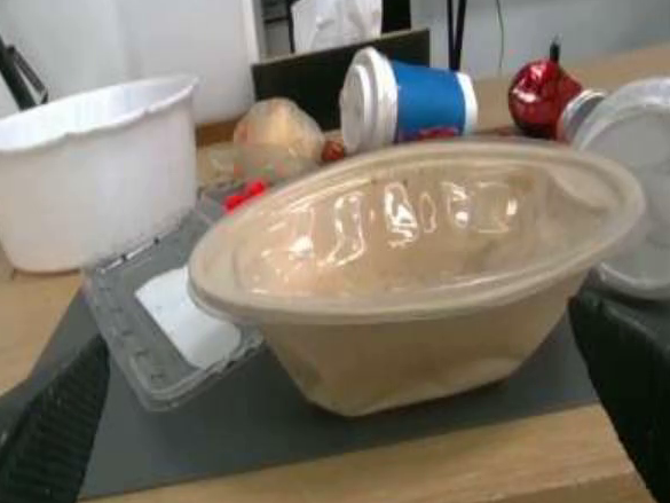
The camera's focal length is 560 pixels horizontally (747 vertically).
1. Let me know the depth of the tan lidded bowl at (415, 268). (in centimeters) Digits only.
32.6
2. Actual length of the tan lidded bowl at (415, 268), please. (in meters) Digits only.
0.177
